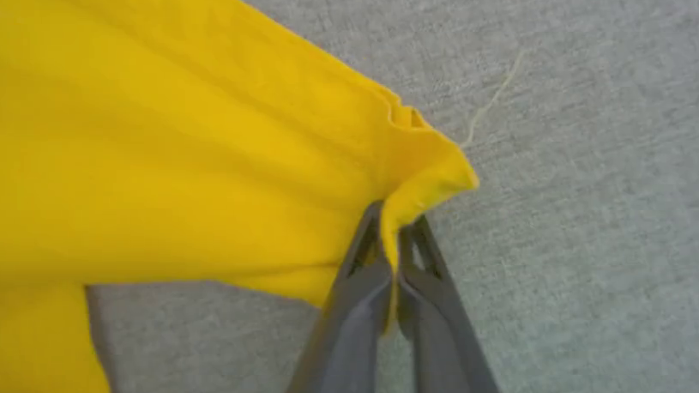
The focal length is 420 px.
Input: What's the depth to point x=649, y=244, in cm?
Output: 11.8 centimetres
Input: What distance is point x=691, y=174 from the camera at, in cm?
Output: 11.7 centimetres
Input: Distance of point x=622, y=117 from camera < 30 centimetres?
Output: Yes
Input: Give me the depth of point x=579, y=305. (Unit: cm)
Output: 11.9 centimetres
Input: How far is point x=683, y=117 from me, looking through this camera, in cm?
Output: 11.7 centimetres
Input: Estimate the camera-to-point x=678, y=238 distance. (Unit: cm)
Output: 11.7 centimetres
